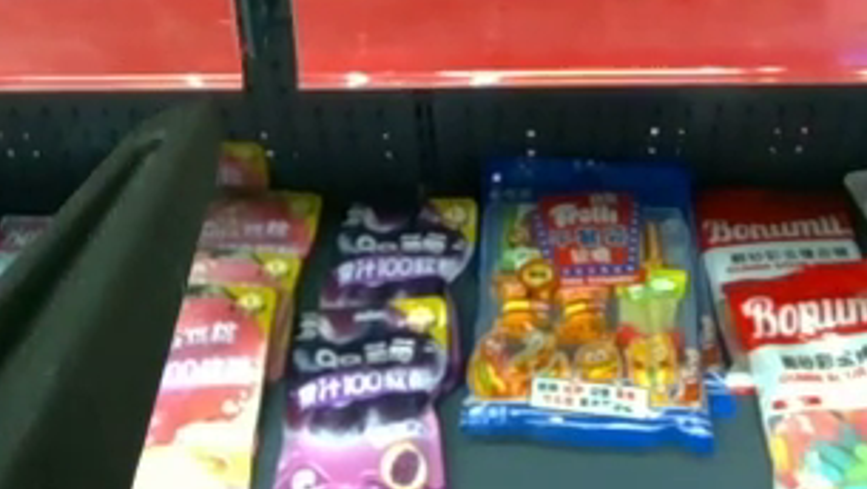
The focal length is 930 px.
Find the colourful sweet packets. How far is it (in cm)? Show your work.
Pixel: (584, 305)
Endpoints: (482, 300), (698, 307)
Span in pixels = √((698 - 482)² + (307 - 300)²) = 216 px
True span ≈ 14.9 cm
Depth = focal length · true span / span in pixels = 930 · 14.9 / 216 = 64.2 cm
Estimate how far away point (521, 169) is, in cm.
71.2
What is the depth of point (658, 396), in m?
0.597
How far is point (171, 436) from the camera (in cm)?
58.4
